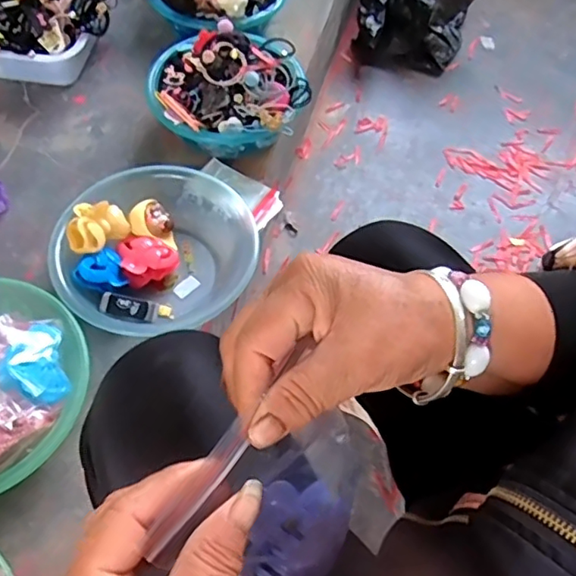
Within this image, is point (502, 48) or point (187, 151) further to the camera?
point (502, 48)

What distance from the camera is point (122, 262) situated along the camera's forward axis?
693 mm

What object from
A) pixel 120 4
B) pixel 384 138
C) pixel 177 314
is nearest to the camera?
pixel 177 314

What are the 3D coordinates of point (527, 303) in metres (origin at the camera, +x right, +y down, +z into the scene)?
(0.111, 0.007, 0.261)

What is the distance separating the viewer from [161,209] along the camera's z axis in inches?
29.24

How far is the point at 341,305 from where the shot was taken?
0.235 metres

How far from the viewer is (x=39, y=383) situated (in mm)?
549

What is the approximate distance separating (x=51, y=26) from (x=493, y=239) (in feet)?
2.649

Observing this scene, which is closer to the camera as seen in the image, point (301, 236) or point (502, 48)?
point (301, 236)

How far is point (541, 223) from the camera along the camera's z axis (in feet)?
3.473

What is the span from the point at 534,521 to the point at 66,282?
0.559 m

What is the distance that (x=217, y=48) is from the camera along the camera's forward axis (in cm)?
76.0

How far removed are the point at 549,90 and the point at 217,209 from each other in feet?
3.007

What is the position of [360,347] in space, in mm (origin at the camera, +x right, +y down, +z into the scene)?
(29, 24, 226)

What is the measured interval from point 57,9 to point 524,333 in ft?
2.774

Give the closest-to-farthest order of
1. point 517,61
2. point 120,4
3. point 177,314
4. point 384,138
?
point 177,314
point 120,4
point 384,138
point 517,61

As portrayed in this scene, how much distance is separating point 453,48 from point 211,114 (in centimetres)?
81.1

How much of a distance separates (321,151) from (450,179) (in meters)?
0.260

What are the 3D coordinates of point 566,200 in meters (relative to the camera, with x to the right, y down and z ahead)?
(0.543, -0.171, 1.092)

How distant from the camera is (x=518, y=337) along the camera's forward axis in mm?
260

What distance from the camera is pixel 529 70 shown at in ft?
4.210

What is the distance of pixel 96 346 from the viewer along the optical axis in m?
0.649

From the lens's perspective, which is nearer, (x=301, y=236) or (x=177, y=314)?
(x=177, y=314)
